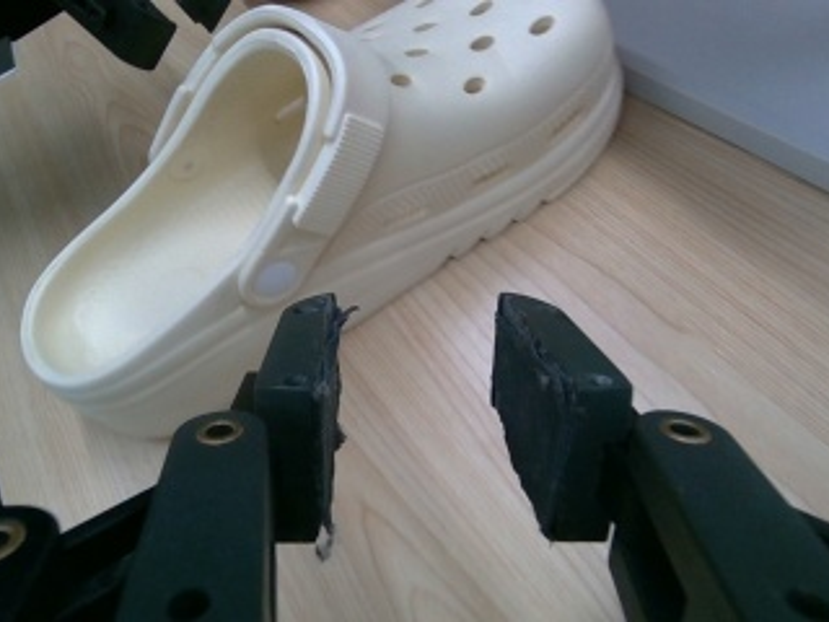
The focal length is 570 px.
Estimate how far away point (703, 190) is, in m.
0.225
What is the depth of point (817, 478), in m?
0.169
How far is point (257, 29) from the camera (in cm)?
18.3
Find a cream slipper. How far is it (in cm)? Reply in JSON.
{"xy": [363, 146], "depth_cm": 16.8}
